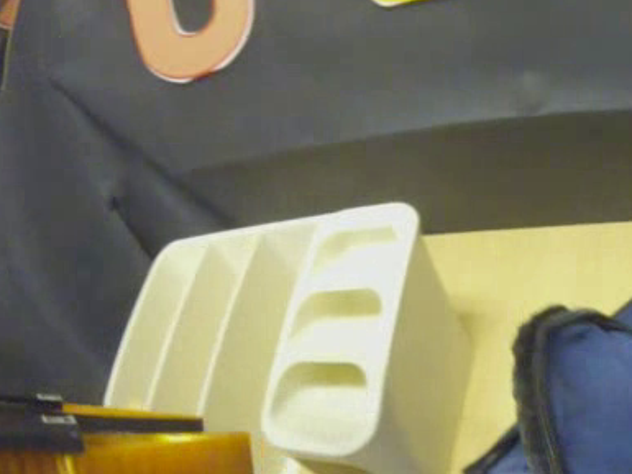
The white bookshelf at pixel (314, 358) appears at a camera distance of 419 millimeters.
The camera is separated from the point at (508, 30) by 549 millimeters.
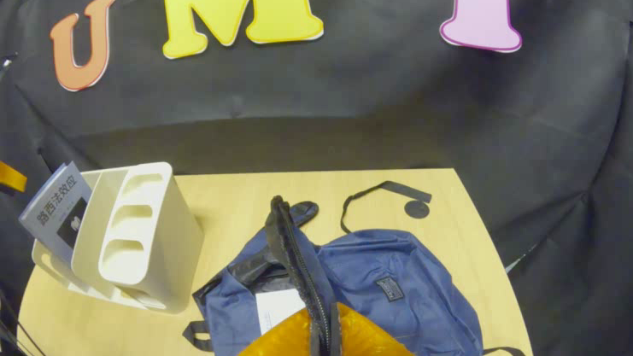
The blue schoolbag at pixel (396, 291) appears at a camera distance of 382 millimeters.
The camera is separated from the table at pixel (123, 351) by 331 millimeters.
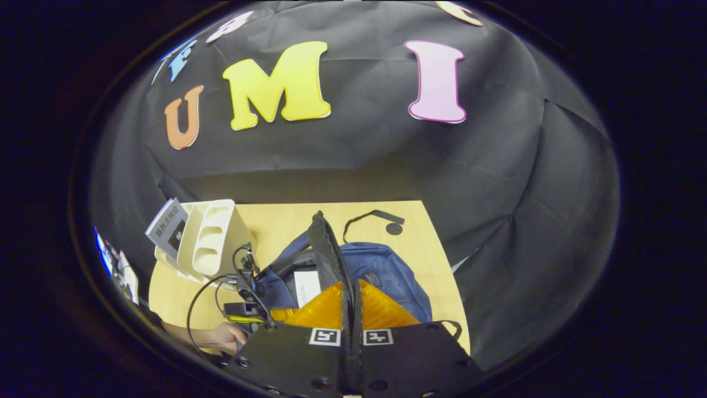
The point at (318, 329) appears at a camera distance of 69 millimeters.
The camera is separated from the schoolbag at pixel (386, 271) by 422 millimeters.
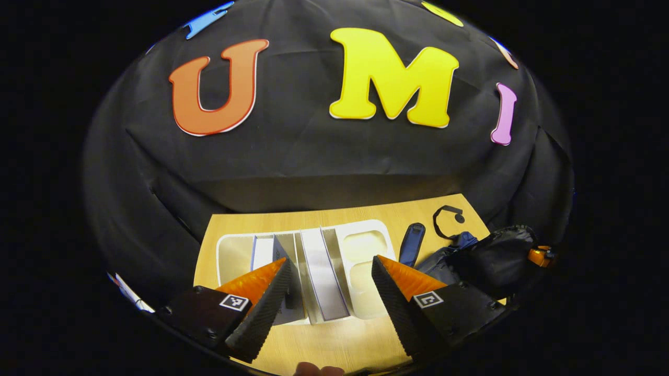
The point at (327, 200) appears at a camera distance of 525 millimeters.
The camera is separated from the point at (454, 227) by 509 millimeters.
